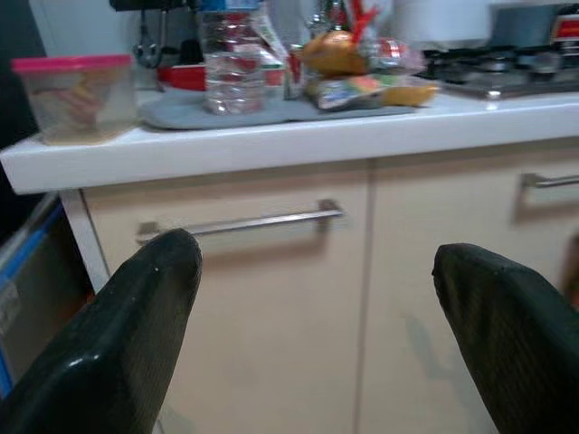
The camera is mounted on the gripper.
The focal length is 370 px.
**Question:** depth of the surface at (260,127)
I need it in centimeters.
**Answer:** 30.0cm

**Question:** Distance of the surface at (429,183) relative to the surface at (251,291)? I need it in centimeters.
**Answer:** 21.5cm

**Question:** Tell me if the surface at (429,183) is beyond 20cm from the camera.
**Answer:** yep

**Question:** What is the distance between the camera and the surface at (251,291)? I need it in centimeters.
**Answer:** 38.6cm

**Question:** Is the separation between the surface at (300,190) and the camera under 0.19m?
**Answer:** nope

